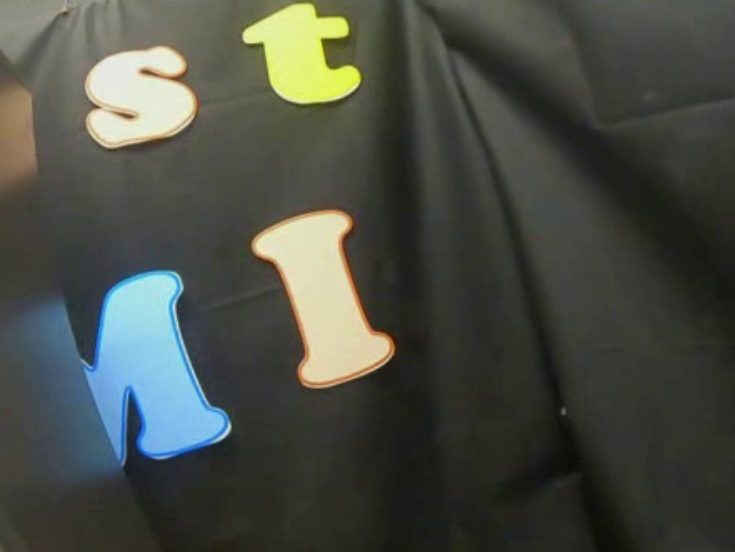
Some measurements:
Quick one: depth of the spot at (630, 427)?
approx. 69.1cm
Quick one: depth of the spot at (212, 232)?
approx. 84.9cm
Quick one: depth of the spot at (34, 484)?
approx. 31.7cm
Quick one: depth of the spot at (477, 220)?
approx. 92.2cm
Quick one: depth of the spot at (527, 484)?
approx. 83.4cm
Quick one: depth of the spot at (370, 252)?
approx. 92.1cm
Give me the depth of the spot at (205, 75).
approx. 90.5cm
